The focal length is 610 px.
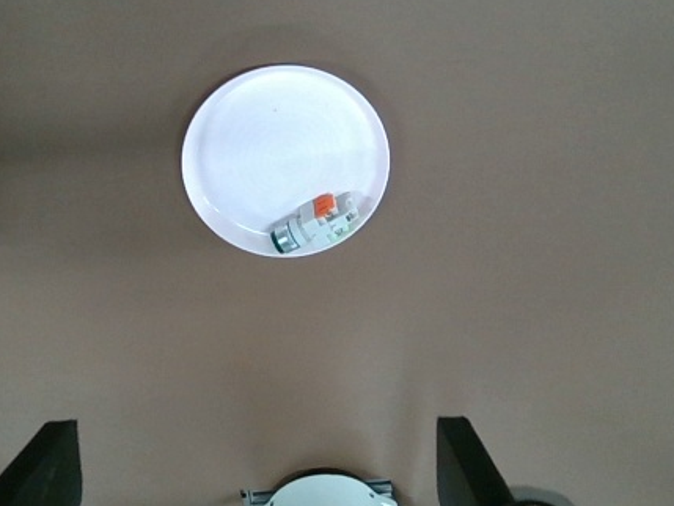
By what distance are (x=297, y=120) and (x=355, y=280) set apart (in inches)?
7.18

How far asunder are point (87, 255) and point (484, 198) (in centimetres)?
38.9

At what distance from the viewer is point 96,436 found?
2.315ft

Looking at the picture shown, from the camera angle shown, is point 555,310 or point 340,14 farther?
point 555,310

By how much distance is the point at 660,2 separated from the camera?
509 mm

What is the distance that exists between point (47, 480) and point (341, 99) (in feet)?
1.432

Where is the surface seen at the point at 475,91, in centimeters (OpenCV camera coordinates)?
(12.1, -14.3, 53.5)

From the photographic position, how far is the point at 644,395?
0.751m

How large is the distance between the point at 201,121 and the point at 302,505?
18.75 inches

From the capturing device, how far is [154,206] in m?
0.562

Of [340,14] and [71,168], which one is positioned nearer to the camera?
[340,14]

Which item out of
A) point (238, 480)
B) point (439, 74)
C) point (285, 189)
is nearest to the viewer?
point (439, 74)

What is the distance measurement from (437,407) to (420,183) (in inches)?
11.51

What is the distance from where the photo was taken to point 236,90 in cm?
50.6

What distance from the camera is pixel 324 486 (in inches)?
29.56

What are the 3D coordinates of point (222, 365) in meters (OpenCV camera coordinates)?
(-0.126, 0.122, 0.668)

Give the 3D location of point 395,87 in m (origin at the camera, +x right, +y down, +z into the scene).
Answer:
(0.050, -0.145, 0.525)

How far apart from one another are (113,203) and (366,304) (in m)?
0.273

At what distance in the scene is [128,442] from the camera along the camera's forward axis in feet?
2.344

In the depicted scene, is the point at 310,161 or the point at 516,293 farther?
the point at 516,293

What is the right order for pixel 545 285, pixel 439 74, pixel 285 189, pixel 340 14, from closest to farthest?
pixel 340 14
pixel 439 74
pixel 285 189
pixel 545 285

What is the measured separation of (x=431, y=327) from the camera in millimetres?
668

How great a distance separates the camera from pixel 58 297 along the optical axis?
0.604 m
